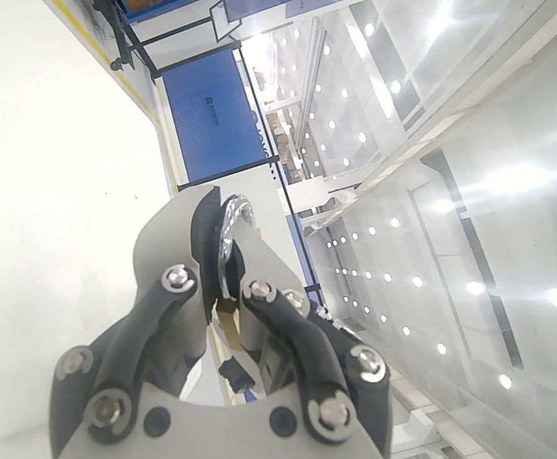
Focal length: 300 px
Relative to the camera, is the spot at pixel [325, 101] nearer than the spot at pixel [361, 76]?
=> no
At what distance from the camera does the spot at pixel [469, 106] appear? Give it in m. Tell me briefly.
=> 5.58 m, roughly.
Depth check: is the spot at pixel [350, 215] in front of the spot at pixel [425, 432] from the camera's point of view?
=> no
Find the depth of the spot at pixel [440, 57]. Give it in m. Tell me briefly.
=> Maybe 5.56 m.
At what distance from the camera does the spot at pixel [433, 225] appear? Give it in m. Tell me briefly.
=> Roughly 6.36 m.
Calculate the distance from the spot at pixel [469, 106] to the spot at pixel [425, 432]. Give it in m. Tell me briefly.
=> Roughly 6.20 m.
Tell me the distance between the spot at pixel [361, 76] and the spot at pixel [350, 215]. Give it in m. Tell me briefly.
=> roughly 3.82 m
